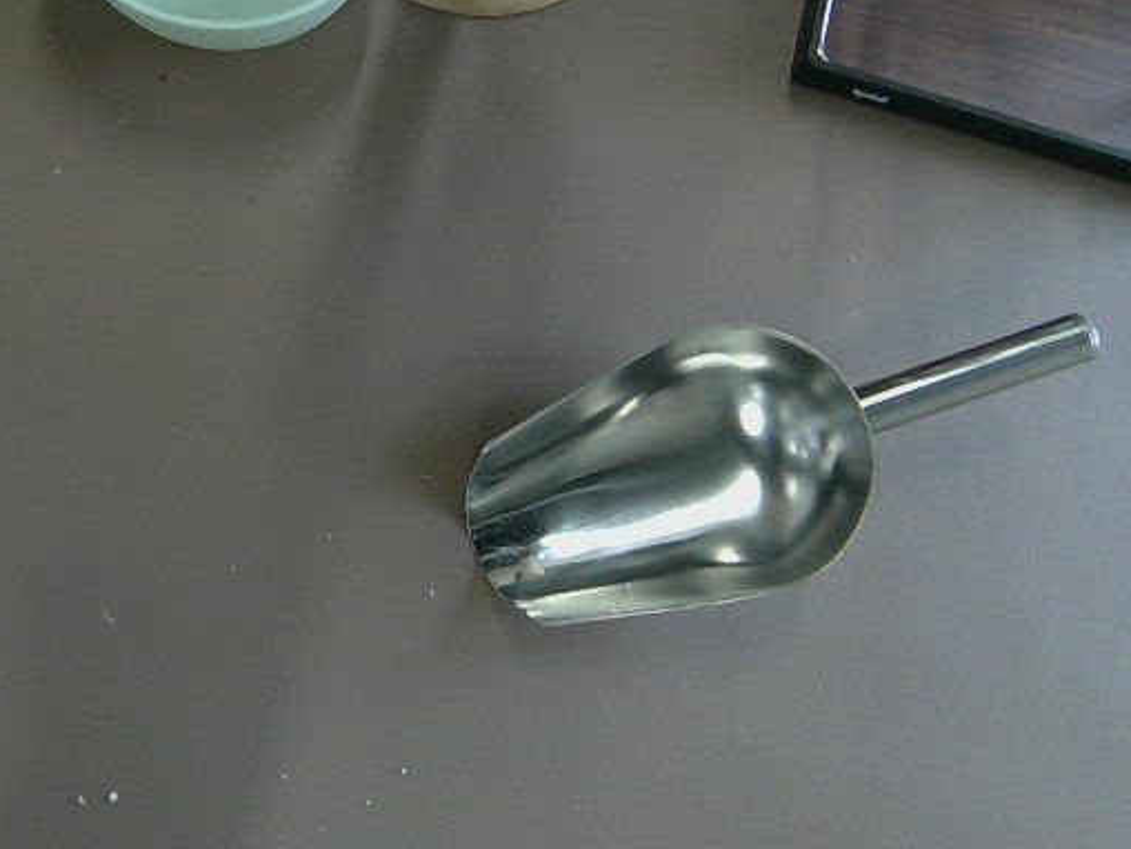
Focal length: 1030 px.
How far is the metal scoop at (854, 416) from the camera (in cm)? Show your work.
True span ≈ 24.3 cm
Opposite edges: (477, 554), (1093, 330)
Apparent span = √((1093 − 477)² + (554 − 330)²) = 655 px
Depth = focal length × true span / apparent span = 1030 × 24.3 / 655 = 38.2 cm
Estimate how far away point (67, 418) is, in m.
0.391
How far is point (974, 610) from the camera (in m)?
0.409
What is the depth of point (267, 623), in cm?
38.1
